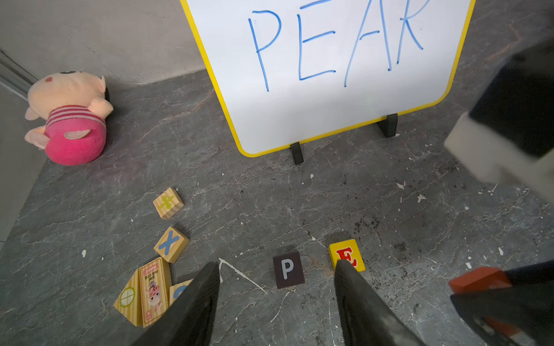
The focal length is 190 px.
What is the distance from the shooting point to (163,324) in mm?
60

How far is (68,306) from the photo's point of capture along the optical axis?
0.24 metres

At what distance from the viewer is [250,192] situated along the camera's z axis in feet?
0.90

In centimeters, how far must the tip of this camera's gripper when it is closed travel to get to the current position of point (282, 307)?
14.4

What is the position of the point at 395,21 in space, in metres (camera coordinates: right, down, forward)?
(0.130, -0.147, 0.212)

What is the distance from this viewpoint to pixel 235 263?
233 mm

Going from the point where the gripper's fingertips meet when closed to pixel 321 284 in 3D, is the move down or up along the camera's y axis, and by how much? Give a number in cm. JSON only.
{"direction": "down", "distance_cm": 7.1}

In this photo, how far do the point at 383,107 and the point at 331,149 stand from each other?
0.285 feet

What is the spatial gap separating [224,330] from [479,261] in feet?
0.89

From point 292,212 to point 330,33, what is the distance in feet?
0.65

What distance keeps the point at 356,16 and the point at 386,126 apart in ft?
0.45

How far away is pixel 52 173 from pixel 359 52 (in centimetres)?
53.7

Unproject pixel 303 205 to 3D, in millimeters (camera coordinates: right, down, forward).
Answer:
(35, 49, 254)

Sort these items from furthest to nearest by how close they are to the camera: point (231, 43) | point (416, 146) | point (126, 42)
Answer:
point (126, 42) → point (416, 146) → point (231, 43)

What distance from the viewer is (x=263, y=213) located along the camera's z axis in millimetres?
256

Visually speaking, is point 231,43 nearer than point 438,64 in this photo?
Yes

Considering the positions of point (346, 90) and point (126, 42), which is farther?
point (126, 42)

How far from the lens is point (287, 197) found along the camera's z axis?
26.2cm

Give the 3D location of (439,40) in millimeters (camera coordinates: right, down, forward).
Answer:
(192, -137, 228)

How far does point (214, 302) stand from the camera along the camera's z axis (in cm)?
8.6

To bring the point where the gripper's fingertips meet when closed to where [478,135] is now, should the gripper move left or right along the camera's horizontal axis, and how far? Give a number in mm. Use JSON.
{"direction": "right", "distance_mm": 91}

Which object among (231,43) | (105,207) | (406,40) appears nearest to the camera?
(231,43)

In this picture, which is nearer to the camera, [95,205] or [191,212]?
[191,212]

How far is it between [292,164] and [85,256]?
1.018 feet

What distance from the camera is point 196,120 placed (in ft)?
1.17

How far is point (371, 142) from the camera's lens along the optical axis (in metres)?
0.28

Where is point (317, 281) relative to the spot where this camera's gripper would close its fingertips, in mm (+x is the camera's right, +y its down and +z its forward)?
(44, 69, 117)
